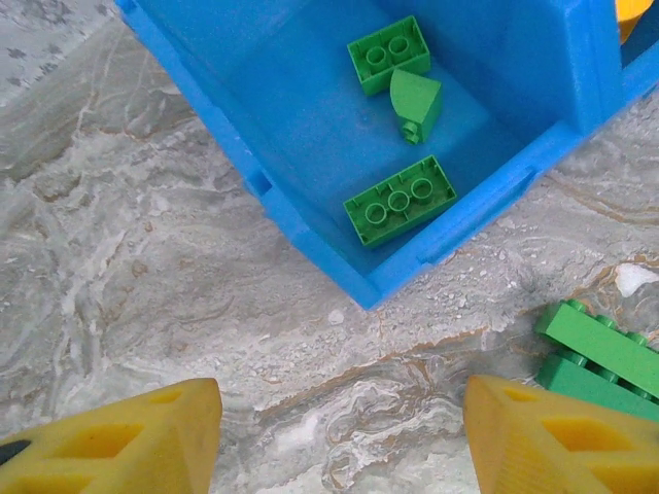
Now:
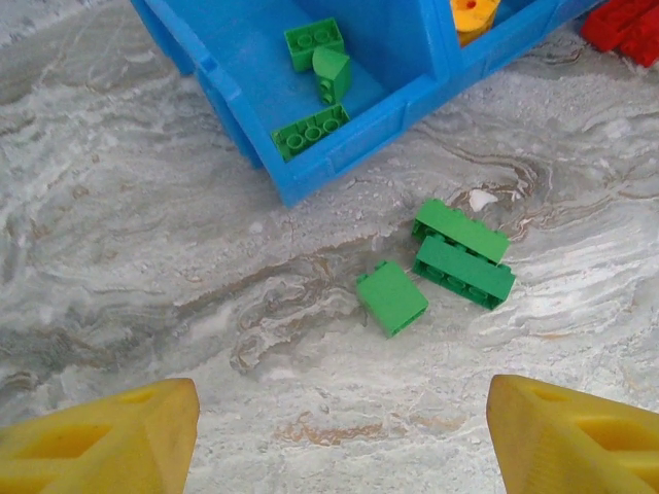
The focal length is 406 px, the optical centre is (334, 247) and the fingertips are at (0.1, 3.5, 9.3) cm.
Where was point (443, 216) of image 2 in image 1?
[584, 330]
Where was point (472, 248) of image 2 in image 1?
[626, 378]
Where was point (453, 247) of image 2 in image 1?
[599, 376]
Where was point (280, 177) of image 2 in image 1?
[360, 293]
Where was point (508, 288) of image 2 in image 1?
out of view
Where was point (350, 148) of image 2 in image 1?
[453, 237]
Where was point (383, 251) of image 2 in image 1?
[496, 352]
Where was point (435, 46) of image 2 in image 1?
[583, 86]
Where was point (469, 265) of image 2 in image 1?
[621, 400]
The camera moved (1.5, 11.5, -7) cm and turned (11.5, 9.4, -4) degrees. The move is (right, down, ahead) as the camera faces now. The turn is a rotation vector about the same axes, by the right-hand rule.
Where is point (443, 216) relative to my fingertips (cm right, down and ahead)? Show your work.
Same point in image 1: (584, 330)
Lens distortion: small
Without the rotation = (584, 330) rotated by (-11.5, -9.4, 4) degrees = (504, 424)
Parallax in y = 424 - 216 = 208 px
Pixels from centre = 424 - 247 = 177 px
Depth = (focal length * move down - pixels from centre * move ahead) / parallax = (406 * 11.5 - 177 * (-7)) / 208 = (4669 - (-1239)) / 208 = 5908 / 208 = 28.4 cm
Right of the camera = (x - centre x) * depth / focal length = (443 - 334) * 28.4 / 406 = 7.6 cm
Down from the camera = (y - centre y) * depth / focal length = (216 - 247) * 28.4 / 406 = -2.2 cm
From the fingertips = (right, down, depth) - fingertips = (7.6, -2.2, 28.4) - (0.1, 3.5, 9.3) = (7.5, -5.7, 19.1) cm
Between the fingers? no
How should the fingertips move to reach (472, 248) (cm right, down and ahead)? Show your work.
Same point in image 1: (626, 378)
Lens distortion: small
Without the rotation = (626, 378) rotated by (-11.5, -9.4, 4) degrees = (543, 475)
Parallax in y = 475 - 248 = 227 px
Pixels from centre = 475 - 247 = 228 px
Depth = (focal length * move down - pixels from centre * move ahead) / parallax = (406 * 11.5 - 228 * (-7)) / 227 = (4669 - (-1596)) / 227 = 6265 / 227 = 27.6 cm
Right of the camera = (x - centre x) * depth / focal length = (472 - 334) * 27.6 / 406 = 9.4 cm
Down from the camera = (y - centre y) * depth / focal length = (248 - 247) * 27.6 / 406 = 0.1 cm
From the fingertips = (right, down, depth) - fingertips = (9.4, 0.1, 27.6) - (0.1, 3.5, 9.3) = (9.3, -3.4, 18.3) cm
Between the fingers? no
